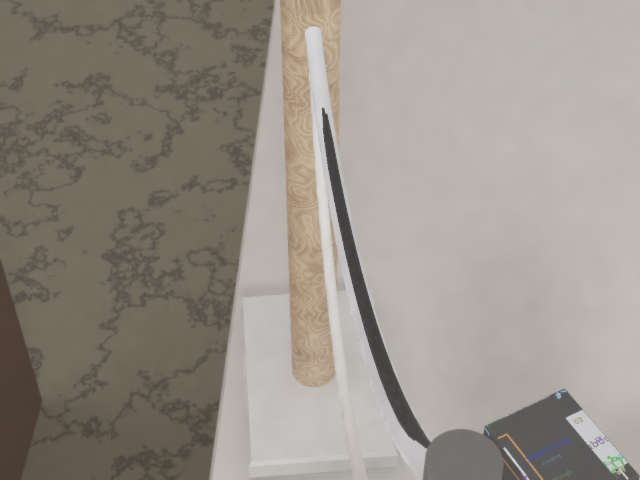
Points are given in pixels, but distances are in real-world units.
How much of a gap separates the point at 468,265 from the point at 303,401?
0.547 feet

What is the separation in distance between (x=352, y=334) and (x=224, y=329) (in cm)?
99.1

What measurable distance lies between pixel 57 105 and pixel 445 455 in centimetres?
194.3

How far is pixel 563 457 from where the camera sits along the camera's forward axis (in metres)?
0.43

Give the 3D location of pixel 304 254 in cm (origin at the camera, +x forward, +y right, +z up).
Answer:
(58.6, -0.8, -0.8)

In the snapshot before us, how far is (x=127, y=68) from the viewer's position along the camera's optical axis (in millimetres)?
2119

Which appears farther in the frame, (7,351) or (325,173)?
(7,351)

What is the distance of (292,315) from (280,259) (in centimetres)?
13.5

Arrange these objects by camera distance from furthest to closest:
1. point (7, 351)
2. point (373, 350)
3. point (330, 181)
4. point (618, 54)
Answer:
point (7, 351) > point (618, 54) > point (330, 181) > point (373, 350)

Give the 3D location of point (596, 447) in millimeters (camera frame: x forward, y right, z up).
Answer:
(431, 106, -79)

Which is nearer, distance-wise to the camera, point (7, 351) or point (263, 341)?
point (263, 341)

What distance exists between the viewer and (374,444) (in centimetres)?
63.6

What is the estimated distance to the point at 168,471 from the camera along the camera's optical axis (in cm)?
149.5

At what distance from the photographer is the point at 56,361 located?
162.6 centimetres

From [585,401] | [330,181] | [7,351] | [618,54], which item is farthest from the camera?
[7,351]

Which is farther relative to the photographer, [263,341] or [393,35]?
[393,35]

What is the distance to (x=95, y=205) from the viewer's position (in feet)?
6.09

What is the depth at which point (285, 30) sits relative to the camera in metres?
0.49

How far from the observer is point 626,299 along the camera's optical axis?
2.411 ft

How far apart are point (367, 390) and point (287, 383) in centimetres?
4.7

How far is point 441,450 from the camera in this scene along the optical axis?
0.606 ft

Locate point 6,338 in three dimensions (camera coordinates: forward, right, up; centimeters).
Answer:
(140.6, -39.1, -12.3)

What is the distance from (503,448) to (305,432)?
0.23 metres
